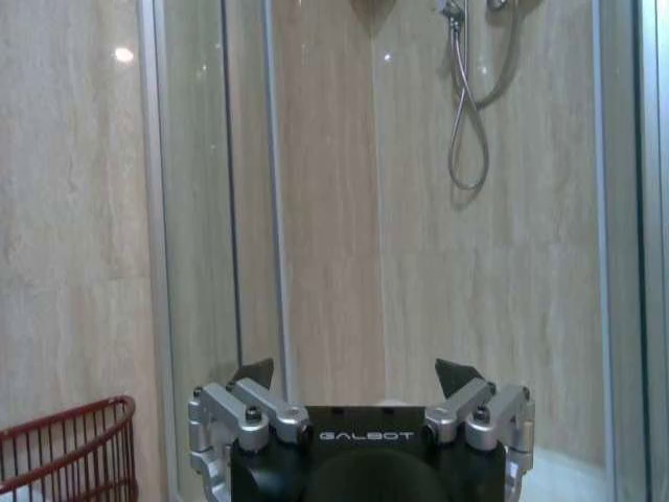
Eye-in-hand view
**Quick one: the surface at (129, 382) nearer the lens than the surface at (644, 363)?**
No

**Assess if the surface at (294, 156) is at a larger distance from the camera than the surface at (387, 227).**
No

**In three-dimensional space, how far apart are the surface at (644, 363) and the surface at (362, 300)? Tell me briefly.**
Just about 831mm.

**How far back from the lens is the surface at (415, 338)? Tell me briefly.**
About 1214mm.

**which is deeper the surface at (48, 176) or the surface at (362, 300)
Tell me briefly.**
Looks like the surface at (362, 300).

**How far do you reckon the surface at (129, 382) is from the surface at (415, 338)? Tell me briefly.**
~875mm

